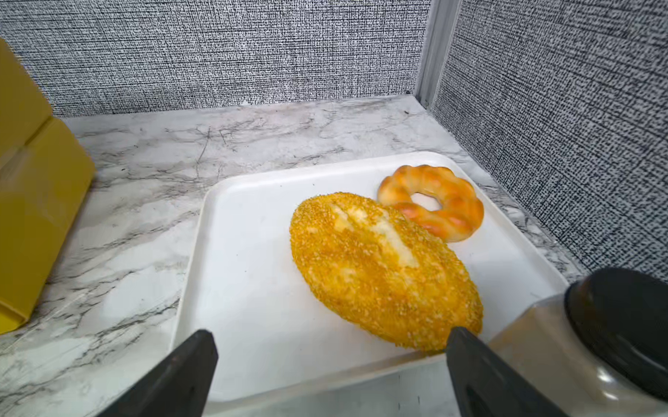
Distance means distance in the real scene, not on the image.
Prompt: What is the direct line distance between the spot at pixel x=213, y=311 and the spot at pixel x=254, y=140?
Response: 270 mm

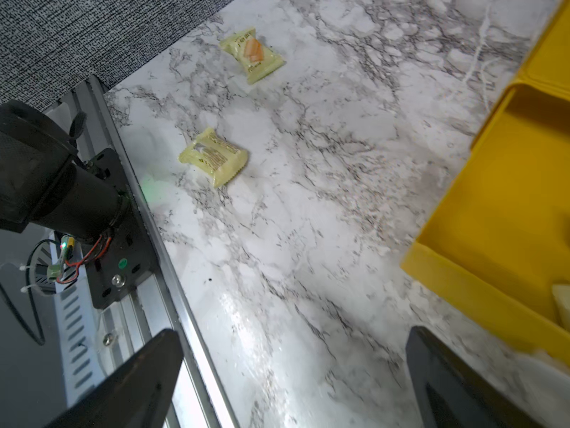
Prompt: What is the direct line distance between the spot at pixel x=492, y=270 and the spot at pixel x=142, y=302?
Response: 311 mm

